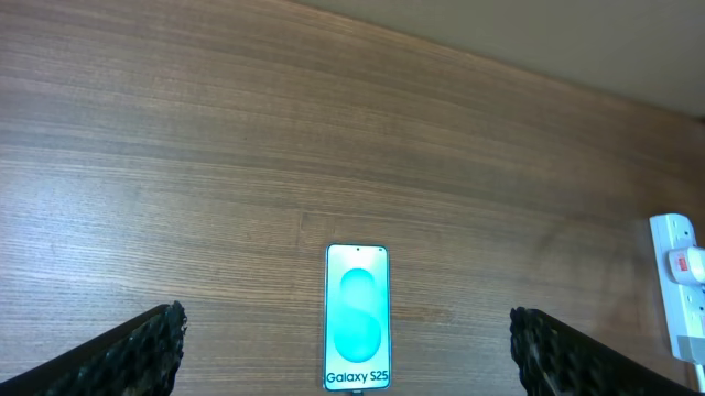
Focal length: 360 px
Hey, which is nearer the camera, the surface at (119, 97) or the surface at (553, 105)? The surface at (119, 97)
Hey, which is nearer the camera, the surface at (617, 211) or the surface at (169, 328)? The surface at (169, 328)
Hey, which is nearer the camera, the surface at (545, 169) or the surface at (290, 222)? The surface at (290, 222)
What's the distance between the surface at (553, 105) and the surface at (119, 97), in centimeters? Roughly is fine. Around 59 cm
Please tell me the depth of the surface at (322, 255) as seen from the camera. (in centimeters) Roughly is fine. Around 39 cm
